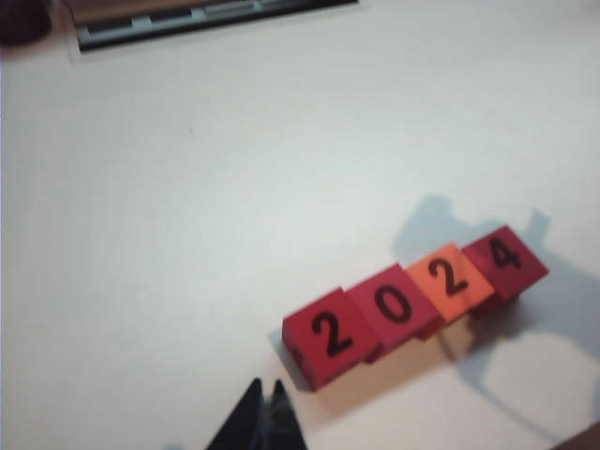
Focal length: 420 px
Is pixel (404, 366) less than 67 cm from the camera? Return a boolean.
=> True
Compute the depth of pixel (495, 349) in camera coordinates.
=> 35 cm.
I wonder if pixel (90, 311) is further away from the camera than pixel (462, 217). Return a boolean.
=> False
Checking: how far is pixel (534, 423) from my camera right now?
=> 32 cm.
